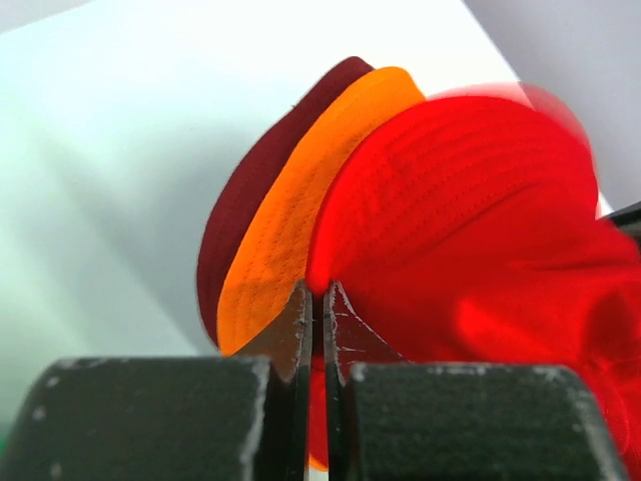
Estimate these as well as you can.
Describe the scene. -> A red, an orange and a maroon hat overlap in a stack on a white surface. The dark jaws of a gripper reach in from the bottom, in front of the red hat. A dark object shows at the right edge.
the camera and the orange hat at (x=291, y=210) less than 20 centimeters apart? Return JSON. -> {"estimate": true}
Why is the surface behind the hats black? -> It isn't black; it's white.
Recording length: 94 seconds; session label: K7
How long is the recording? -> 94 seconds
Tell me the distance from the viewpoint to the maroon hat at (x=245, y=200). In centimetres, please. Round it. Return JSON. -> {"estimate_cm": 16}
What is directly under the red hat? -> An orange hat
